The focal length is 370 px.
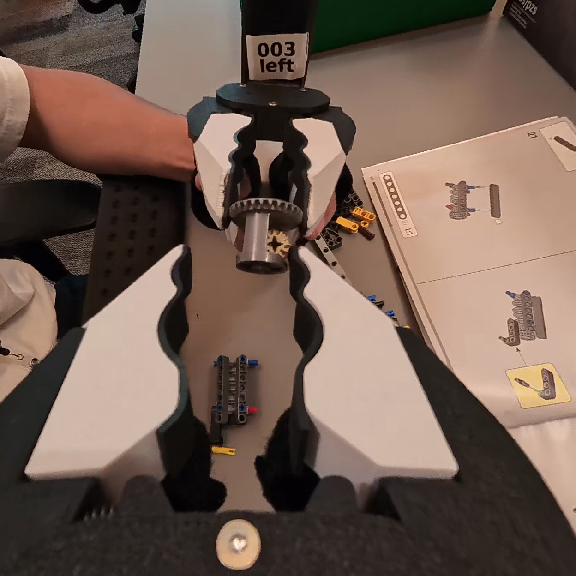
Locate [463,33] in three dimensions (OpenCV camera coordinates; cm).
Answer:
(19.4, -29.0, 45.1)

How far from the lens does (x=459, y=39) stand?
1.474 feet

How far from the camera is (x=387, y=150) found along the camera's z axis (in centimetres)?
40.6

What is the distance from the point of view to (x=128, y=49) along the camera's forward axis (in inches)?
62.07

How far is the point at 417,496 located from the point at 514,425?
0.281 m

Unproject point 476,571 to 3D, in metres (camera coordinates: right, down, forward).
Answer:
(0.023, 0.036, 0.050)

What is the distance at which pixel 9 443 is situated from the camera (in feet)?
0.199

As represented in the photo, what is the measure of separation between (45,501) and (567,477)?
13.40 inches

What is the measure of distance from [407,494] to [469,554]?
0.010 meters

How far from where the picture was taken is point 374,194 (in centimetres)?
38.6

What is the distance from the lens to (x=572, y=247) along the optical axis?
342 mm

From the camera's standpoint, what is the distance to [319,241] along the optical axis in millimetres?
368

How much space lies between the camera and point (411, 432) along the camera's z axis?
0.071m

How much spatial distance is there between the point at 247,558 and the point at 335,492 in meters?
0.016

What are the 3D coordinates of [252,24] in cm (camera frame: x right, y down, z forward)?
(-2.3, -15.9, 22.3)

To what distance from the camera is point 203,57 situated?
1.608 feet
